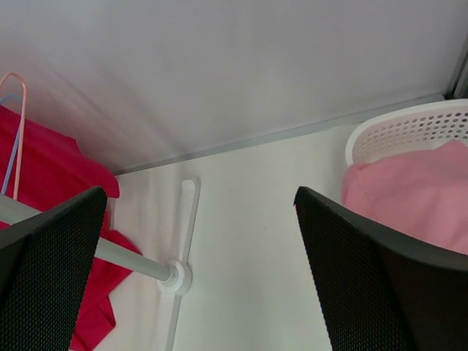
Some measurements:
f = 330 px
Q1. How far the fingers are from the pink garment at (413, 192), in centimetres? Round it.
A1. 35 cm, roughly.

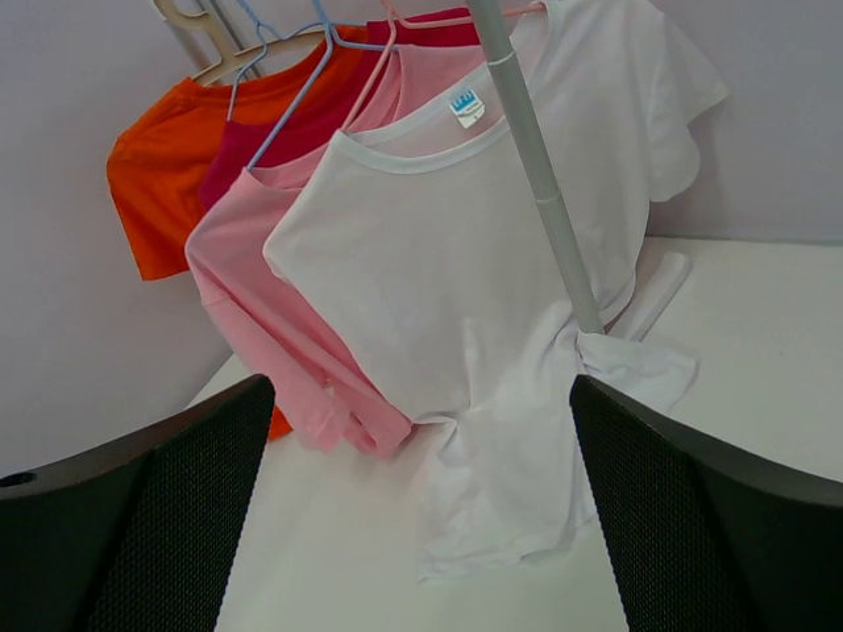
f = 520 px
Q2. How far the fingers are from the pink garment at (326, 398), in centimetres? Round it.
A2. 41 cm, roughly.

